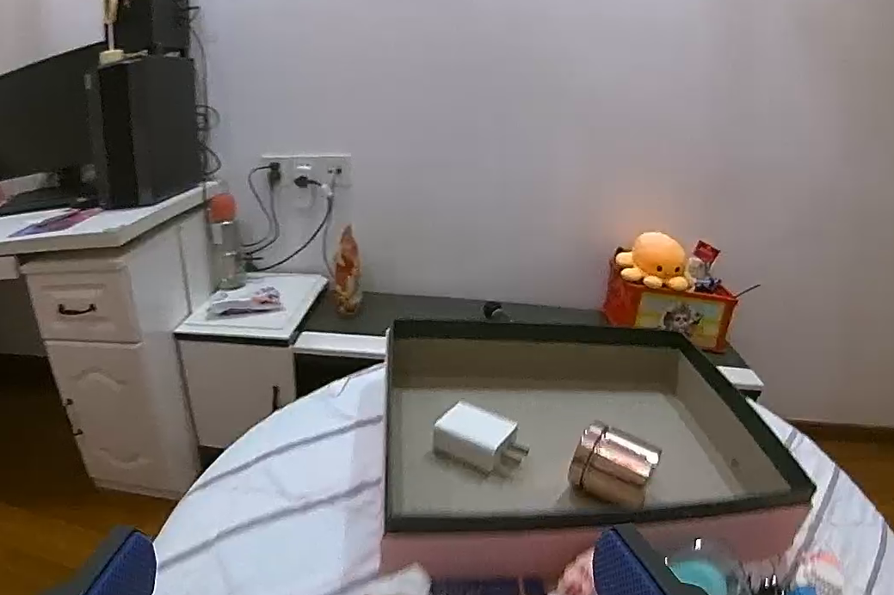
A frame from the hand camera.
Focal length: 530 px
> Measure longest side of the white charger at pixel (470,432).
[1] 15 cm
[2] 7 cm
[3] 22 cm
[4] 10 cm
[2]
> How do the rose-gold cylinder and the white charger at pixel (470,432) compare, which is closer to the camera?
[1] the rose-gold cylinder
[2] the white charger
[1]
